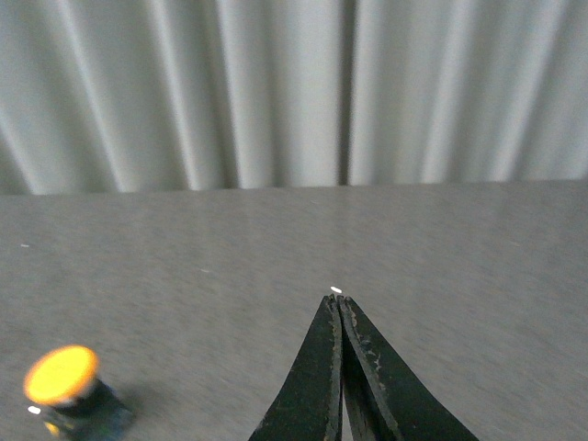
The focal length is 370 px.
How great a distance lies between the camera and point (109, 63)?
50.8cm

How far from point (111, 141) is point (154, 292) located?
0.30 metres

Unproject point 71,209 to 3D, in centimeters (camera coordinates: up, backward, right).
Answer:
(2.2, -53.6, -33.0)

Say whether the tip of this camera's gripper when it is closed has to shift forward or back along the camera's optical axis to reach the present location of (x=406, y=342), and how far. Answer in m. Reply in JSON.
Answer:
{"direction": "forward", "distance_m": 0.225}

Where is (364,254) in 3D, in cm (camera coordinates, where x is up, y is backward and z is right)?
(-3.5, -42.6, 8.1)

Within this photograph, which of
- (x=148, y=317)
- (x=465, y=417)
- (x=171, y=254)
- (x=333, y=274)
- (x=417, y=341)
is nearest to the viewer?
(x=465, y=417)

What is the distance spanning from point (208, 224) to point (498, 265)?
1.167 ft

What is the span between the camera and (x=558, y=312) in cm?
34.7

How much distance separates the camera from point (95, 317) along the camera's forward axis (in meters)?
0.36

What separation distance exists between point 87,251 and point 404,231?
39.5 cm

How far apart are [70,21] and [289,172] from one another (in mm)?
363

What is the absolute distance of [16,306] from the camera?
37.7 cm

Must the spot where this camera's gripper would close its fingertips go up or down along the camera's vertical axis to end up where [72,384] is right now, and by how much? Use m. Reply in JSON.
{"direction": "down", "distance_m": 0.072}

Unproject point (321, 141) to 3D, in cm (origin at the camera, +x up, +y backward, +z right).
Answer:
(12.8, -55.7, 4.1)

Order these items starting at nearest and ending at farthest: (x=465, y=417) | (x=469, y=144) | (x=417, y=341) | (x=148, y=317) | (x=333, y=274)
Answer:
(x=465, y=417), (x=417, y=341), (x=148, y=317), (x=333, y=274), (x=469, y=144)

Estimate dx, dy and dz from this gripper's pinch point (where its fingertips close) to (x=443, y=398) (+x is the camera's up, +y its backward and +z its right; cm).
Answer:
(-11.3, -18.2, 10.8)

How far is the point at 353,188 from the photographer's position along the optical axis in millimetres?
557

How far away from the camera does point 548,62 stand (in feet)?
1.60

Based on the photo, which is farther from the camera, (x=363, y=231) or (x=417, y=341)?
(x=363, y=231)

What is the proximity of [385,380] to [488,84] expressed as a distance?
554 millimetres

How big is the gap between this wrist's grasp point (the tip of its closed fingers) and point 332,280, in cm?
29.7

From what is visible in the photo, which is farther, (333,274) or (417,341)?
(333,274)

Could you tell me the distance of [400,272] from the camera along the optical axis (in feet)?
1.31

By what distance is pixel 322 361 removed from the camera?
0.07 m

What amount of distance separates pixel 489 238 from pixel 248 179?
1.177ft

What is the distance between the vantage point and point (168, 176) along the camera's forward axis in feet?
2.01
